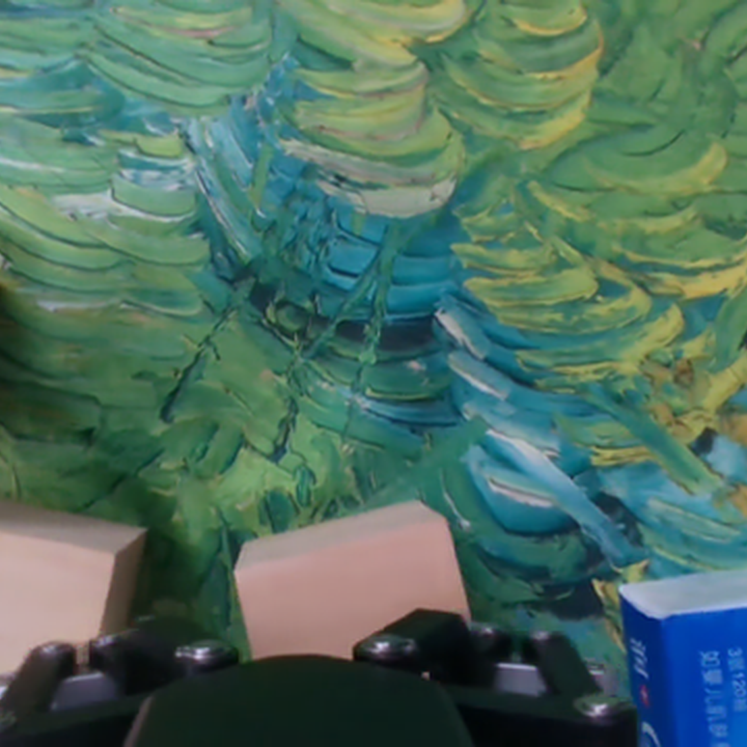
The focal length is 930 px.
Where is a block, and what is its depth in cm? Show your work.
Pixel: (335, 577)
Edge pixels: (244, 612), (455, 560)
Apparent size = √((455 - 244)² + (612 - 560)²) = 217 px
True size ≈ 5.9 cm
Distance from the camera = focal length × true size / apparent size = 930 × 5.9 / 217 = 25.3 cm
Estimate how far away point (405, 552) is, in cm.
25.4
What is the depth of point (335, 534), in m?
0.271
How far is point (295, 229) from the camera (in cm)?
31.6
